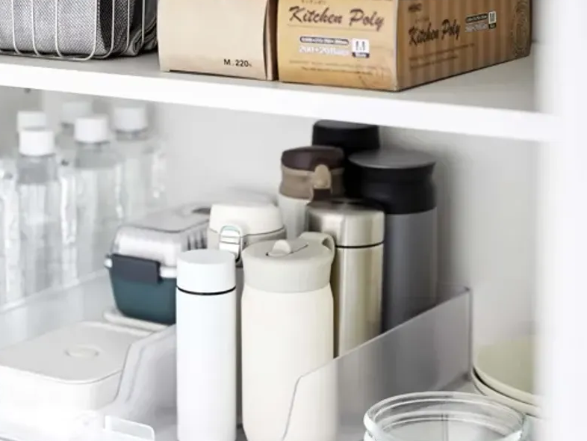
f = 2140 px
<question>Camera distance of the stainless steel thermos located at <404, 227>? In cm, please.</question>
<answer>187 centimeters</answer>
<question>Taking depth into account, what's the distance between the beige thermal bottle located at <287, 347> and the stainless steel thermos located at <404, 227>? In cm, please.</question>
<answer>20 centimeters</answer>
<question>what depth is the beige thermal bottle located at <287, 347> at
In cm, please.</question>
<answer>174 centimeters</answer>
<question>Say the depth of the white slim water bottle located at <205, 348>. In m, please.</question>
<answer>1.75 meters</answer>
